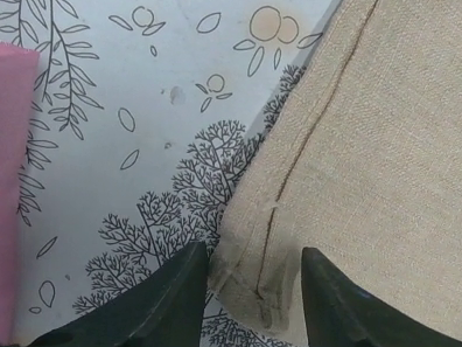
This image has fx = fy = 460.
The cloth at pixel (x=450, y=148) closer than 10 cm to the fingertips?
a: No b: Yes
b
